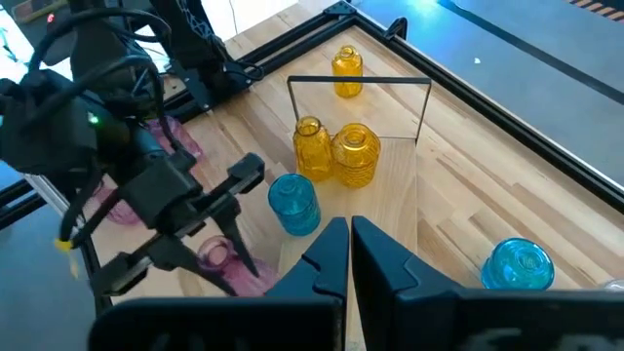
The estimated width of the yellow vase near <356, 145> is 65 millimeters.
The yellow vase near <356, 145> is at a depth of 432 millimeters.
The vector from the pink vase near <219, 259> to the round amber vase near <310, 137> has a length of 217 millimeters.
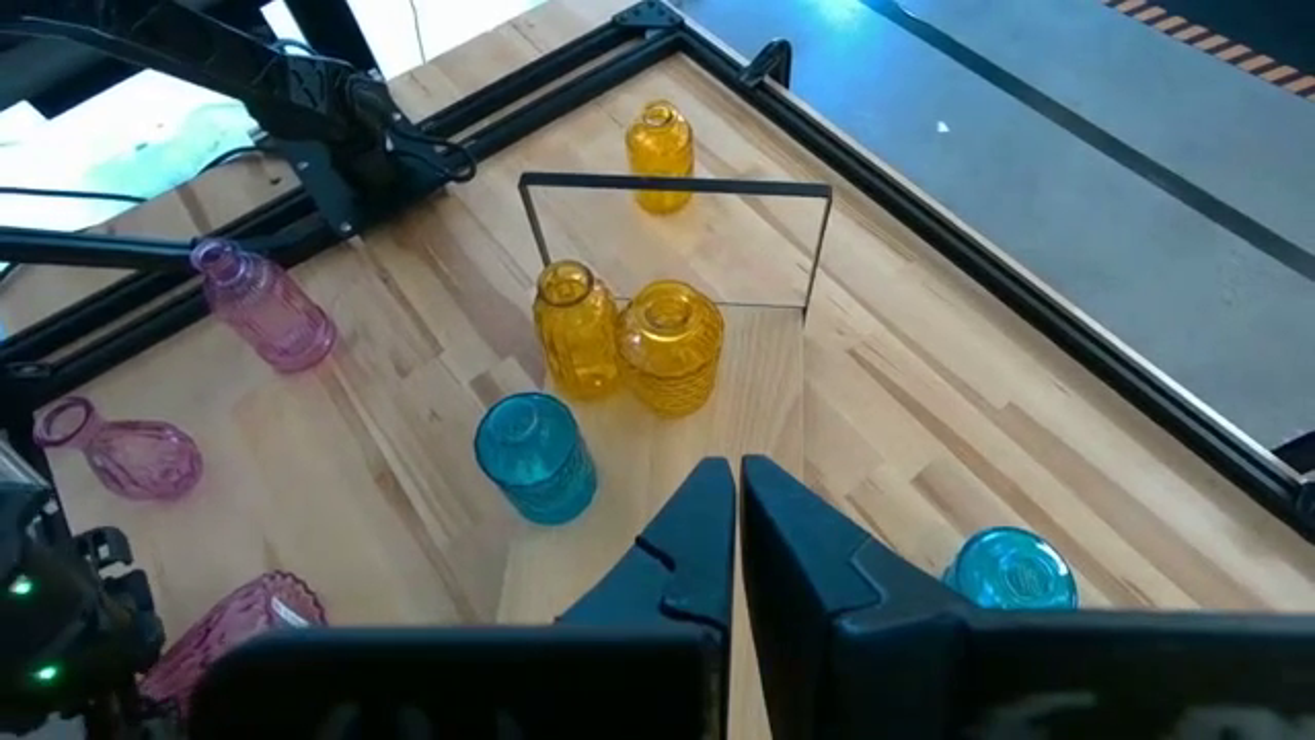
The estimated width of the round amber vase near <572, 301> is 52 millimeters.
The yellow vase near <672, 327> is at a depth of 418 millimeters.
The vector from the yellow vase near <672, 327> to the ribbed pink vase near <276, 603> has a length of 318 millimeters.
